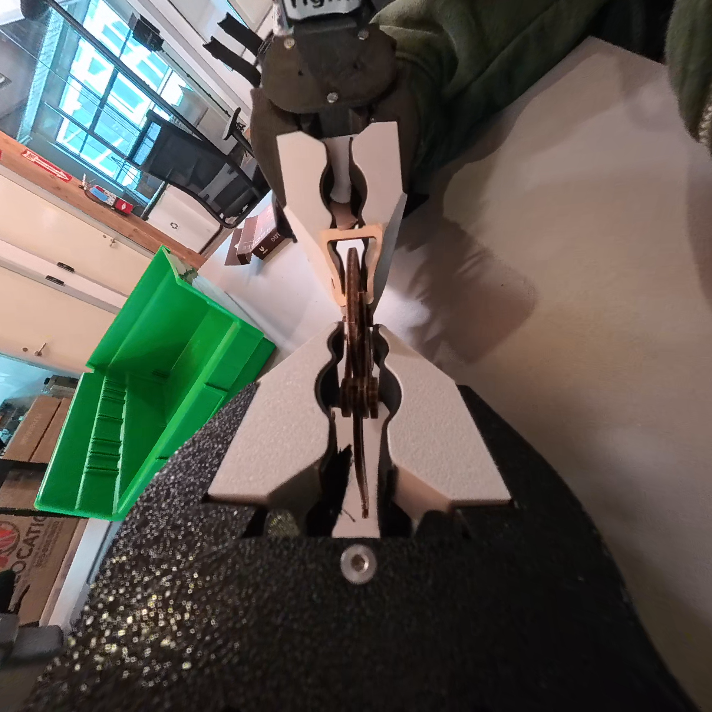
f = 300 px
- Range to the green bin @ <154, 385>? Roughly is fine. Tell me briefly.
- 0.47m, roughly.
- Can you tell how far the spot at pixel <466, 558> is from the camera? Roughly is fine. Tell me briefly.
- Around 0.05m.
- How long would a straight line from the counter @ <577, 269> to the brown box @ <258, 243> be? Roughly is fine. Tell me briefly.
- That's roughly 0.38m.
